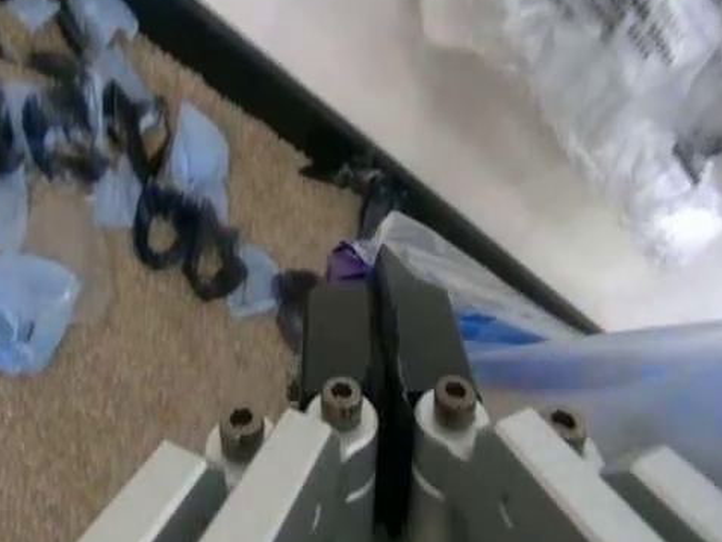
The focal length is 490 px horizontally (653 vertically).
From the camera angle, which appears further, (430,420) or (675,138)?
(675,138)

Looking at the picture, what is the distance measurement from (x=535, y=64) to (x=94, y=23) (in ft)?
0.953

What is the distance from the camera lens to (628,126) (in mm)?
309

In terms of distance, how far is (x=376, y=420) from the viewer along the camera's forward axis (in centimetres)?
9.2

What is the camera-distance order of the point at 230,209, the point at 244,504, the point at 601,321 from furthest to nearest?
the point at 601,321 → the point at 230,209 → the point at 244,504

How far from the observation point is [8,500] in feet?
0.826

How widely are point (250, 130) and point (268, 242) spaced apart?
0.247 ft

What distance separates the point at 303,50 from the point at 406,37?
0.260 ft

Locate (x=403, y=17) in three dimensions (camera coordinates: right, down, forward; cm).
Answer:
(3.1, -13.7, 35.8)

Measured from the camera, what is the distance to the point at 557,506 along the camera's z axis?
0.065 meters

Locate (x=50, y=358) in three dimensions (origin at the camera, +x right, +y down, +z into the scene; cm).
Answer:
(-18.6, 3.9, 28.0)

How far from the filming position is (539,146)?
0.443 m

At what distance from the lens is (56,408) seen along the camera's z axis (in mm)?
278

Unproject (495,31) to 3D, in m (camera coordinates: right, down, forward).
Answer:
(0.069, -0.092, 0.257)

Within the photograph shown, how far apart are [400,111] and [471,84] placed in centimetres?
6.0

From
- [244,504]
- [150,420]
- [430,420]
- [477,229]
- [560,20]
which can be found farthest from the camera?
[477,229]

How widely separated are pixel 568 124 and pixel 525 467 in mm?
265

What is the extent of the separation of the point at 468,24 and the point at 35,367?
280mm

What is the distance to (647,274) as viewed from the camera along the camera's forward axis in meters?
0.576

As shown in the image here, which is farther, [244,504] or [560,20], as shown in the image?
[560,20]

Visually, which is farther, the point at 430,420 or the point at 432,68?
the point at 432,68

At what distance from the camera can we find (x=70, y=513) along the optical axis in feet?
0.884

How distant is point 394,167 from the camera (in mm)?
465
